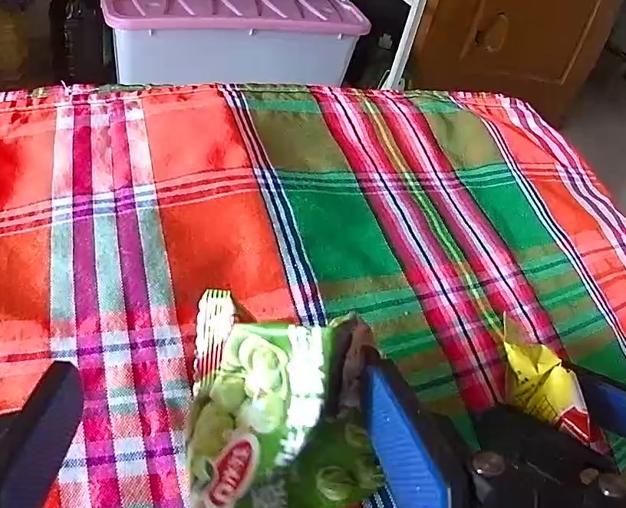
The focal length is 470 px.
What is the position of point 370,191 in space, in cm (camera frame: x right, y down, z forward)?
(2.7, -2.9, 21.7)

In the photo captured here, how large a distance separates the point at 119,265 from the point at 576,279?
0.216 meters

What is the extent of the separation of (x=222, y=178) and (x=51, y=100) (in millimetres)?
98

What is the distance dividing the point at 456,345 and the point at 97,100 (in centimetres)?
19.4

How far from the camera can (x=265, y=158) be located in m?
0.203

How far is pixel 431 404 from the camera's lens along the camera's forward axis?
15.6cm

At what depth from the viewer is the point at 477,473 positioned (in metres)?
0.076

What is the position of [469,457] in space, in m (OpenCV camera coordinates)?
(0.031, 0.038, 0.081)

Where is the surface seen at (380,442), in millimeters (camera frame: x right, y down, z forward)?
(17, 42, 100)

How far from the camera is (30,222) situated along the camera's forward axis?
15.5cm

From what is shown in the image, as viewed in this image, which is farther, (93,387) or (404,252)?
(404,252)

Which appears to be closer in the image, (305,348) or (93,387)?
(305,348)

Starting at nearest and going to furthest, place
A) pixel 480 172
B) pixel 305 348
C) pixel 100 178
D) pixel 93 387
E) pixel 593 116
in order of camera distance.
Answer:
1. pixel 305 348
2. pixel 93 387
3. pixel 100 178
4. pixel 480 172
5. pixel 593 116

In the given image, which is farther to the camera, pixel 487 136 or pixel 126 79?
pixel 126 79

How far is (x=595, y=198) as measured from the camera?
0.280 metres

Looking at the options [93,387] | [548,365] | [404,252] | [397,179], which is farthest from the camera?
[397,179]

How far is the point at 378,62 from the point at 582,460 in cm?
106.3

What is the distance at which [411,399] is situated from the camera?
0.322ft

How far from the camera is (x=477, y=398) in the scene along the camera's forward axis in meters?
0.162

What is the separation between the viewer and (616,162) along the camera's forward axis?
158.4 cm

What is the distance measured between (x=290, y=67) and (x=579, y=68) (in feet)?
3.487

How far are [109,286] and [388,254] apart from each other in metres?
0.110

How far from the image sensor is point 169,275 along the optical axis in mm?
156
